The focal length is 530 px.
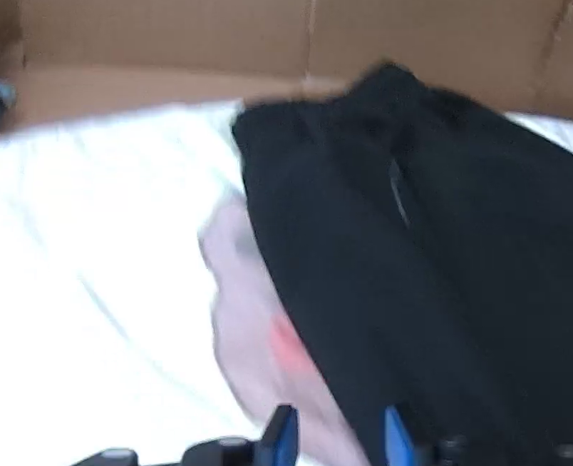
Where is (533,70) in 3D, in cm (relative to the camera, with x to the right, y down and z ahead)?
(21.6, -15.1, 41.7)

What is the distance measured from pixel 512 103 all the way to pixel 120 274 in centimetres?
37.1

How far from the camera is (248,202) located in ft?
1.018

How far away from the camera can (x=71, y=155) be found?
0.361 m

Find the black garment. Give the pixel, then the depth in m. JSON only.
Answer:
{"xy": [523, 290], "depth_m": 0.296}

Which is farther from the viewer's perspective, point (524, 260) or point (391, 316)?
point (524, 260)

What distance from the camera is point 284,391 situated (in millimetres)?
261

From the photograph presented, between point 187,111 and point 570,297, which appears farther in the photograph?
point 187,111

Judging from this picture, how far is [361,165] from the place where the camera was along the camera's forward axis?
32.0 centimetres

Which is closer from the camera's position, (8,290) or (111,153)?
(8,290)

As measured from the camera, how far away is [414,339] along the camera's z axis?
257mm

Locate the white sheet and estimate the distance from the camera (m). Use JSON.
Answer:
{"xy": [73, 302], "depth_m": 0.284}

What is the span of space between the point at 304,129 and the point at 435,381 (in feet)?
0.568

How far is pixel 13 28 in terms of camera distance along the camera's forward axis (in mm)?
465

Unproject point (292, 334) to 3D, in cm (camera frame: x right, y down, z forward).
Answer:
(0.3, 5.5, 28.1)

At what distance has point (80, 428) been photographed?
0.240 metres

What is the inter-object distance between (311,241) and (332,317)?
4.4cm

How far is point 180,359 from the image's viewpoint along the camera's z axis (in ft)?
0.883

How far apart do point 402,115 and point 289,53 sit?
0.141 meters
